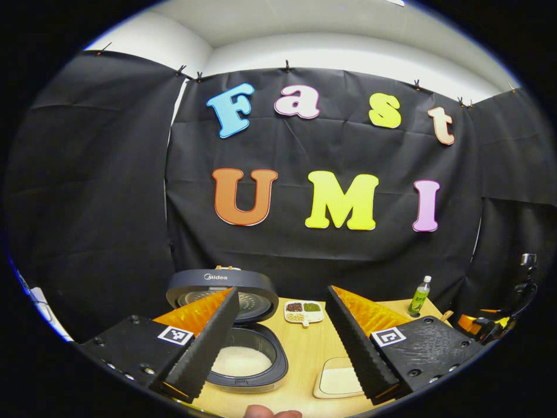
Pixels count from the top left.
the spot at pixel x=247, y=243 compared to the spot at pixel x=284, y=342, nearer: spot at pixel x=284, y=342
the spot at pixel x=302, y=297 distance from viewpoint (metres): 0.823
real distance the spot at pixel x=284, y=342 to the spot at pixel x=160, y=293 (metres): 0.730
